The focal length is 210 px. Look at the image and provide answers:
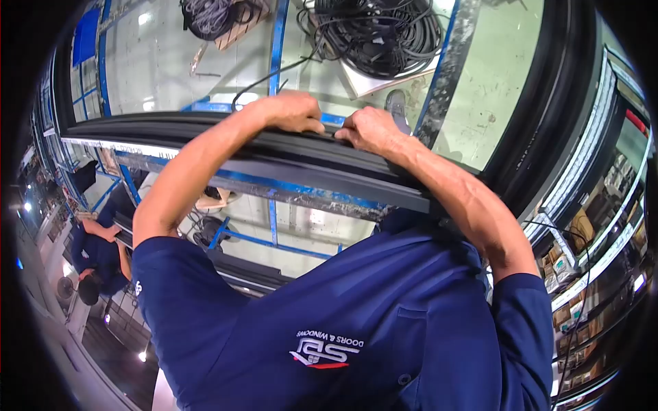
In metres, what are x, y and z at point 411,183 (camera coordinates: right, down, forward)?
(0.119, -0.036, 0.335)

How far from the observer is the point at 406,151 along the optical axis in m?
0.295

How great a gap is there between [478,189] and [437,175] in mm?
63

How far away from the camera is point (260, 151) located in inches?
12.48

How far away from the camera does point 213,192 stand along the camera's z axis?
4.919 feet

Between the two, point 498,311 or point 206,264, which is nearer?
point 498,311

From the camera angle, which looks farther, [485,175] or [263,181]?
[263,181]

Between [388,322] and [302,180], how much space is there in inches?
8.92

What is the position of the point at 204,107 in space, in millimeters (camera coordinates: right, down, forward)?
(-819, -596, 987)

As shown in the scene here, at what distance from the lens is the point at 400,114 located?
40.31 inches

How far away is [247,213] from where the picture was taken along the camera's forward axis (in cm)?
181.6

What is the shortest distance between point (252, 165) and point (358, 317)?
0.851ft

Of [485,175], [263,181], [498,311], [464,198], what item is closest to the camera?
[498,311]

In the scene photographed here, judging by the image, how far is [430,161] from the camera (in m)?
0.276

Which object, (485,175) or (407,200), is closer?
(407,200)

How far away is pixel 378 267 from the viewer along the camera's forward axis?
0.833 feet

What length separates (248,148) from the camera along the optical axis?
319 millimetres

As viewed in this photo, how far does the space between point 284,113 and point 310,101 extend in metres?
0.060

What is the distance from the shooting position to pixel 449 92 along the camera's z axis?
0.317 metres

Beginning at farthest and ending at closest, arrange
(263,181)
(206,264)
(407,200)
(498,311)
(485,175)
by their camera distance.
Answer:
(263,181), (485,175), (407,200), (206,264), (498,311)

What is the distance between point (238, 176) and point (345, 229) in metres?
1.359

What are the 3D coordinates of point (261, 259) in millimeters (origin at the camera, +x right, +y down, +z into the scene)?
(-912, 623, 2287)

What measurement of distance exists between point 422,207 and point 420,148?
9.4 centimetres
